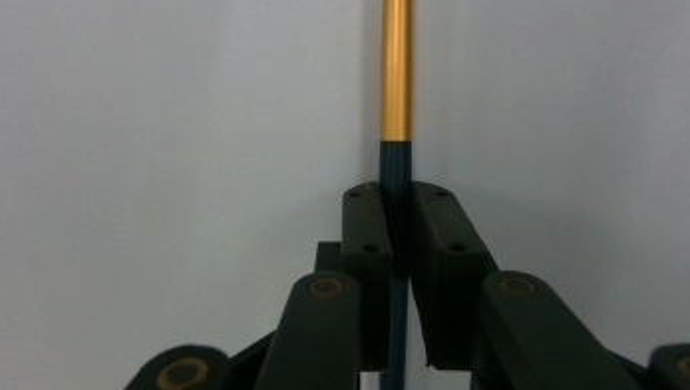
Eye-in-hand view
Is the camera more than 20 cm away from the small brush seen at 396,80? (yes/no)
no
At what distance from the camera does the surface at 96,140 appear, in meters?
about 0.112 m
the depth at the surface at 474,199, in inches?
about 4.3 in
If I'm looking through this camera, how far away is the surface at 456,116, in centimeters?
about 10.7 cm
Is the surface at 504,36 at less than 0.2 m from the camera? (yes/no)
yes
